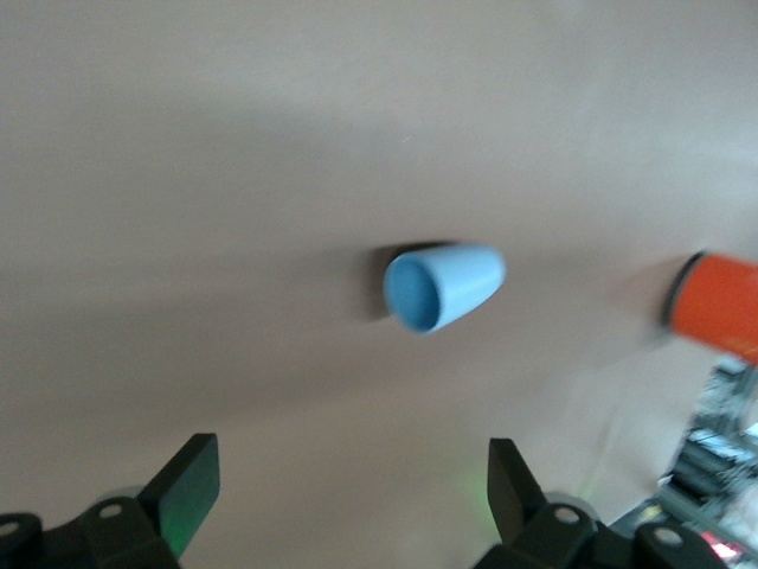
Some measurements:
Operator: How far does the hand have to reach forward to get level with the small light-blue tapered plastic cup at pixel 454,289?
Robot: about 0.253m
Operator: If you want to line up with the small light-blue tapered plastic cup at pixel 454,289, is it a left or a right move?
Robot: right
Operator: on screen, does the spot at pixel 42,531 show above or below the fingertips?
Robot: below
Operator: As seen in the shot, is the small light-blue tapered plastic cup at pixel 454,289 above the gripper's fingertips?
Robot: yes
